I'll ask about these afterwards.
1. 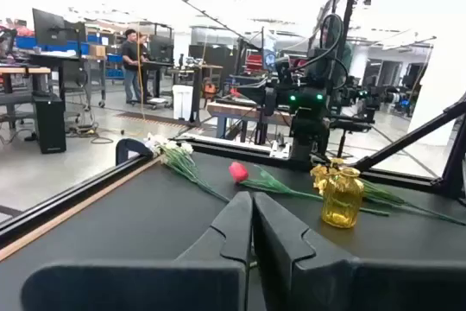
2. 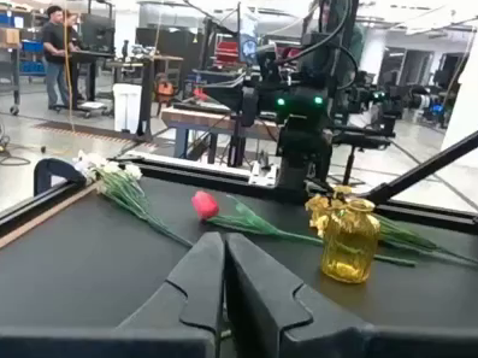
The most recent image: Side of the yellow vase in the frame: right.
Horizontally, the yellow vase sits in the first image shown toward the right.
